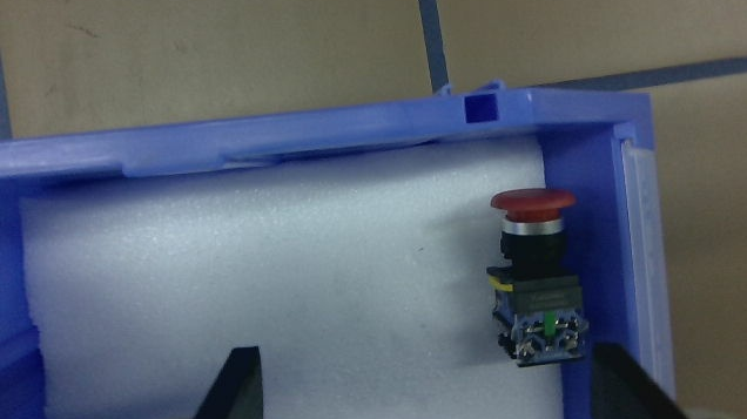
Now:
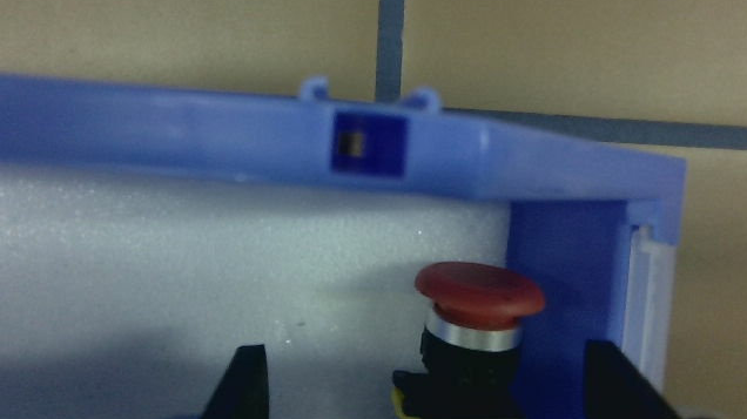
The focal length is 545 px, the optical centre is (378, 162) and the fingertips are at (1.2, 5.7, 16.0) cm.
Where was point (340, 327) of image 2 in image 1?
[445, 248]
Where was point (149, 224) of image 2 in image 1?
[313, 203]
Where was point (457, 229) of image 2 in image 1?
[509, 169]
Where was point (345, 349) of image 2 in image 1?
[451, 261]
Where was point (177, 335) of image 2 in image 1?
[345, 270]
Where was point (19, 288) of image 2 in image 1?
[240, 257]
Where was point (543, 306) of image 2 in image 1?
[575, 201]
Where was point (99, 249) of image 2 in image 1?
[285, 224]
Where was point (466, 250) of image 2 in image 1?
[518, 181]
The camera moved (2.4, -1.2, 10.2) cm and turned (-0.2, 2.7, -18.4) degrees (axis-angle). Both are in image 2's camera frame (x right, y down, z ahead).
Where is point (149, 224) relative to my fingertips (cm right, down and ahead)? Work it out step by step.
Match in image 1: (313, 203)
Lens distortion: small
With the camera's turn undone = (313, 203) rotated by (0.2, -2.7, 18.4) degrees = (278, 175)
Disparity in x = 278 - 149 = 129 px
Pixels from centre = 278 - 378 = -100 px
Depth = (focal length * move right - pixels from centre * move ahead) / disparity = (545 * 2.4 - (-100) * 10.2) / 129 = (1308 - (-1020)) / 129 = 2328 / 129 = 18.0 cm
Right of the camera = (x - centre x) * depth / focal length = (149 - 378) * 18.0 / 545 = -7.6 cm
Down from the camera = (y - centre y) * depth / focal length = (224 - 162) * 18.0 / 545 = 2.0 cm
From the fingertips = (right, down, depth) - fingertips = (-7.6, 2.0, 18.0) - (1.2, 5.7, 16.0) = (-8.8, -3.7, 2.0) cm
Would closing now pinch that exact spot? no
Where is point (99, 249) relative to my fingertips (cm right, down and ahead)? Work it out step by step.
Match in image 1: (285, 224)
Lens distortion: small
With the camera's turn undone = (285, 224) rotated by (0.2, -2.7, 18.4) degrees = (244, 186)
Disparity in x = 244 - 99 = 145 px
Pixels from centre = 244 - 378 = -134 px
Depth = (focal length * move right - pixels from centre * move ahead) / disparity = (545 * 2.4 - (-134) * 10.2) / 145 = (1308 - (-1366.8)) / 145 = 2674.8 / 145 = 18.4 cm
Right of the camera = (x - centre x) * depth / focal length = (99 - 378) * 18.4 / 545 = -9.4 cm
Down from the camera = (y - centre y) * depth / focal length = (249 - 162) * 18.4 / 545 = 2.9 cm
From the fingertips = (right, down, depth) - fingertips = (-9.4, 2.9, 18.4) - (1.2, 5.7, 16.0) = (-10.6, -2.8, 2.4) cm
Would closing now pinch that exact spot? no
